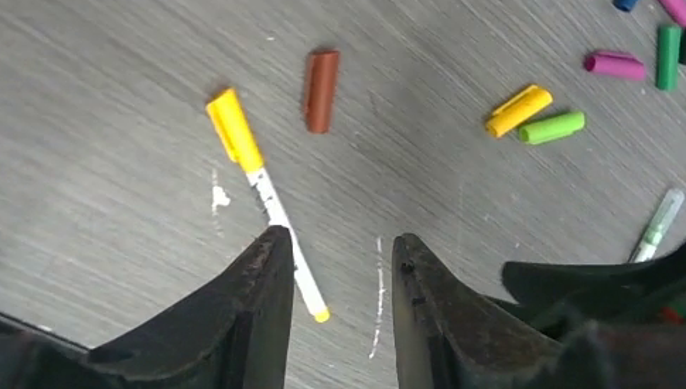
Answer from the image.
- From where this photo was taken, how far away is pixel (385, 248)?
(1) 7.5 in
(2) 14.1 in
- (2)
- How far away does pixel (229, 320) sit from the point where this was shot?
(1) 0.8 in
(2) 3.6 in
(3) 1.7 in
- (2)
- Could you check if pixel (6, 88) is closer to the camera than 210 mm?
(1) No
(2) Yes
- (1)
